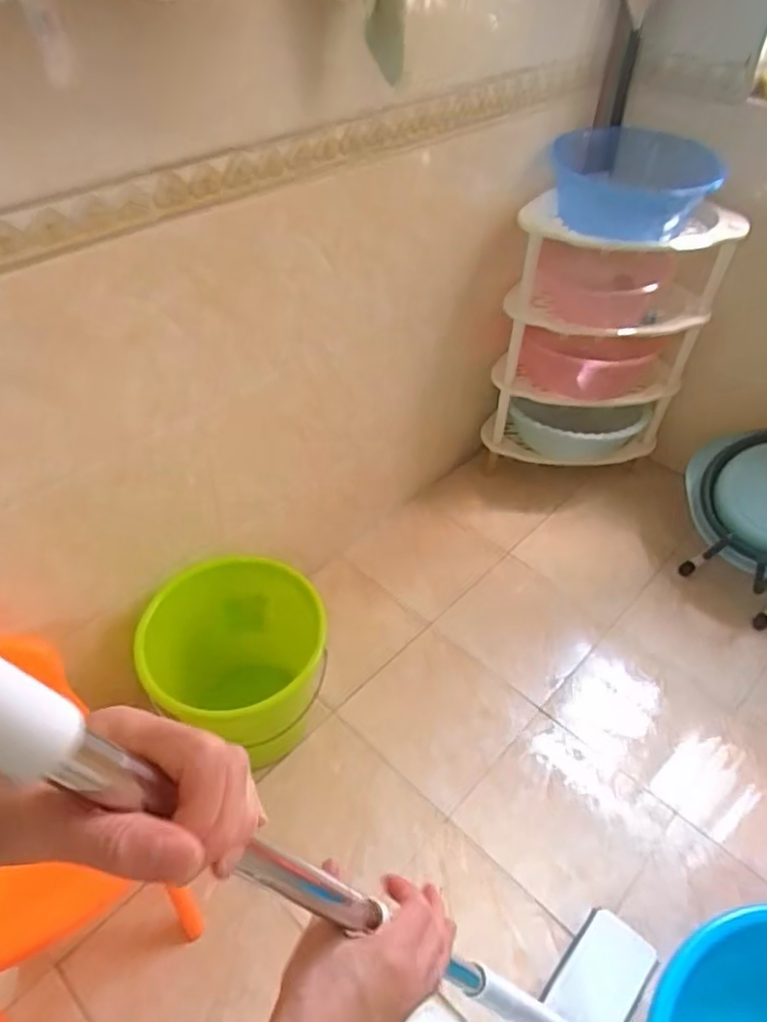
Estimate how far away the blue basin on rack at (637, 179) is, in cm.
139.8
